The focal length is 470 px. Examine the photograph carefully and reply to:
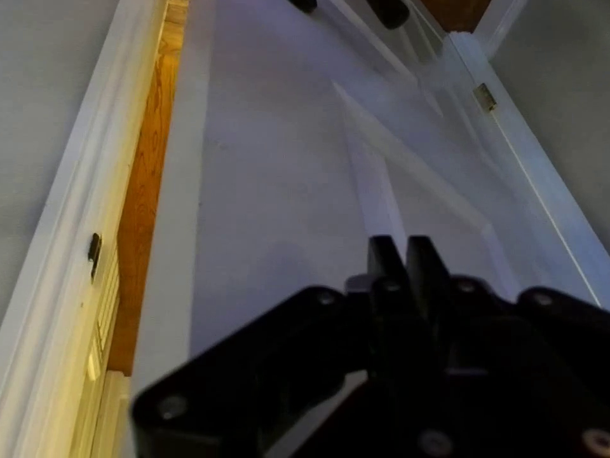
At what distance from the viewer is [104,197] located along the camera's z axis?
65.5cm

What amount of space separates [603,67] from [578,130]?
0.135m

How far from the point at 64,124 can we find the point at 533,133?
102.1 cm

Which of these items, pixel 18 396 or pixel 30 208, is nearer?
pixel 18 396

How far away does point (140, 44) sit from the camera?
918 mm

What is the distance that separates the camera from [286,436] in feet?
0.358

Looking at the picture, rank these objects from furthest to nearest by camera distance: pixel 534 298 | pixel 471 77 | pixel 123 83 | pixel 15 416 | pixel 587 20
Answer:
pixel 471 77
pixel 587 20
pixel 123 83
pixel 15 416
pixel 534 298

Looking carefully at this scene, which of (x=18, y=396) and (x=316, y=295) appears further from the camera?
(x=18, y=396)

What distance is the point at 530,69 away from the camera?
3.861 feet

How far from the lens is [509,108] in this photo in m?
1.179

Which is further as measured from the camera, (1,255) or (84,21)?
(84,21)

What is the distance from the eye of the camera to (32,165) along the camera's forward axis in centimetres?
67.5

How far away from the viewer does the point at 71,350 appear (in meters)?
0.523

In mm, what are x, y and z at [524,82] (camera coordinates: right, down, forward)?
(568, -380, 1190)

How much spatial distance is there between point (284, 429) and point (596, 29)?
1204 mm

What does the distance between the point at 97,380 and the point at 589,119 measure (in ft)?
3.449

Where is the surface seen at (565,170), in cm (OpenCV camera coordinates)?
(58.4, -13.1, 102.8)

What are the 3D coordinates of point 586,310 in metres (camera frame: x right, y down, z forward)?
(0.070, 0.020, 0.114)

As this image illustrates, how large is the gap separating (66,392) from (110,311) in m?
0.190

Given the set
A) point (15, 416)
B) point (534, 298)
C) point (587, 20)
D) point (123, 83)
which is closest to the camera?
point (534, 298)

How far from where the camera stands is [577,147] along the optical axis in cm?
100.7

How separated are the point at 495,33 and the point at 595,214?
25.66 inches

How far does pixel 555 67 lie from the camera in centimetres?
110.0
